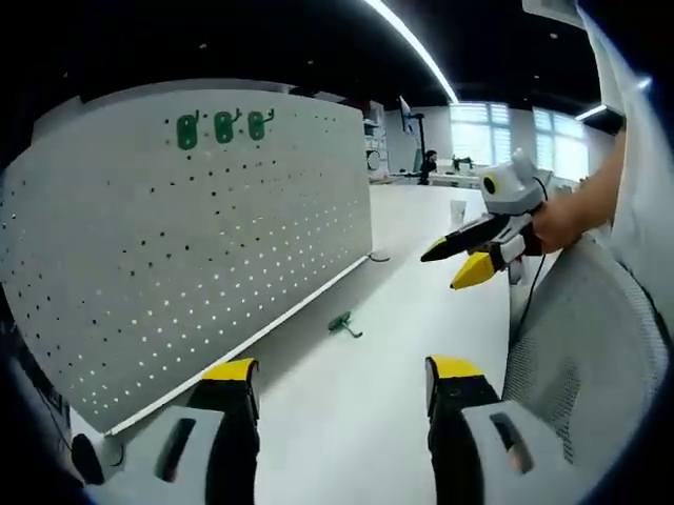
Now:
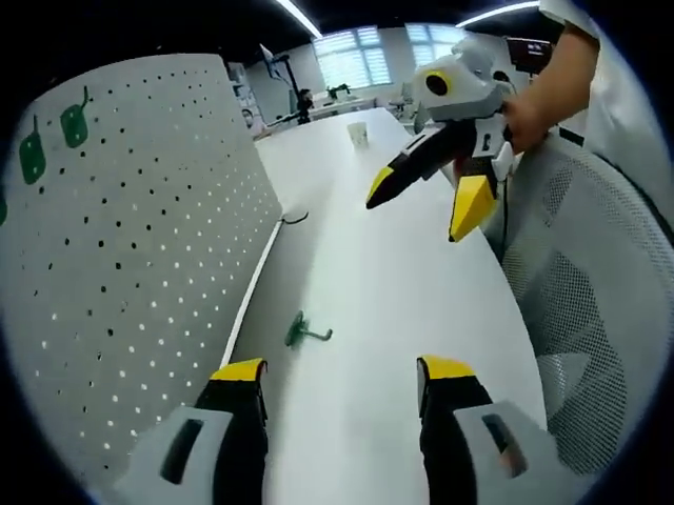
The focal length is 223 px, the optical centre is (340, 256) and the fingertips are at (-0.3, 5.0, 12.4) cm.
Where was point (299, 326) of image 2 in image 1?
[343, 321]
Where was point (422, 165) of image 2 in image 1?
[470, 242]
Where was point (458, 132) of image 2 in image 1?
[499, 226]
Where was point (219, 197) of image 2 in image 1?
[331, 216]
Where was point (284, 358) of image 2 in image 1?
[322, 336]
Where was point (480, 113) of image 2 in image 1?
[512, 211]
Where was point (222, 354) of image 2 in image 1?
[272, 321]
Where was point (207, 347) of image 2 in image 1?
[262, 312]
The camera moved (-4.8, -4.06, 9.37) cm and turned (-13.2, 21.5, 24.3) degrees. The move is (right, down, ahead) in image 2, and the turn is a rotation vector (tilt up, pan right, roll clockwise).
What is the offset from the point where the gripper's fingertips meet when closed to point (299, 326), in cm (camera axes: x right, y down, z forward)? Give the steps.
Same point in image 1: (343, 321)
Lens distortion: small
With the camera's turn undone = (343, 321) rotated by (13.2, -21.5, -24.3) degrees = (276, 281)
Disparity in y = 281 - 326 = -45 px
Pixels from centre = 281 - 256 = 25 px
Depth = (focal length · move down - pixels from centre · move ahead) / disparity = (223 · (-4.06) - 25 · 9.37) / (-45) = (-905.38 - 234.25) / (-45) = -1139.63 / (-45) = 25.3 cm
Right of the camera ≈ -4.9 cm
Down from the camera ≈ 8.3 cm
From the fingertips = (right, down, depth) - fingertips = (-4.9, 8.3, 25.3) - (-0.3, 5.0, 12.4) = (-4.6, 3.3, 12.9) cm
Between the fingers? no
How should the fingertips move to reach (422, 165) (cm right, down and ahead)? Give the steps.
Same point in image 1: (470, 242)
Lens distortion: too large to triangulate
Estimated depth ≈ 20.3 cm
Right of the camera ≈ 8.4 cm
Down from the camera ≈ -9.3 cm
From the fingertips = (right, down, depth) - fingertips = (8.4, -9.3, 20.3) - (-0.3, 5.0, 12.4) = (8.7, -14.3, 7.9) cm
Between the fingers? no
